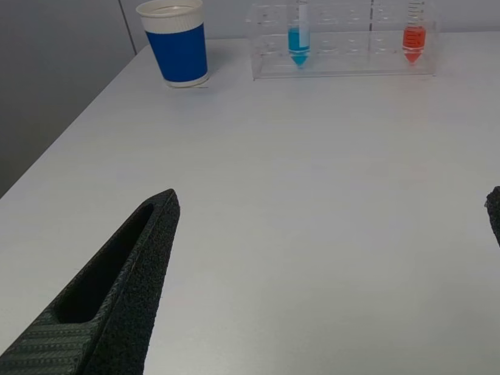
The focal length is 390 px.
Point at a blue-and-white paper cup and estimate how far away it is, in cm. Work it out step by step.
Position in the image: (171, 16)
Edges: (150, 44), (204, 40)
Span in the image = √((204 - 150)² + (44 - 40)²) = 54 px
True span ≈ 6.4 cm
Depth = focal length · true span / span in the image = 390 · 6.4 / 54 = 46.2 cm
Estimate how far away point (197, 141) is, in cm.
40.8
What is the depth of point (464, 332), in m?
0.23
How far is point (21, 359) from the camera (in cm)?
6.6
